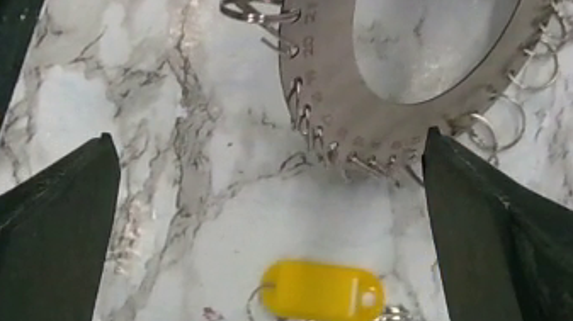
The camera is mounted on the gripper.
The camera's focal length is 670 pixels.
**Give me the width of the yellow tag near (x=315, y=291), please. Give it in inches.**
0.8

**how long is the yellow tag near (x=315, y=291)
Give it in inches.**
1.9

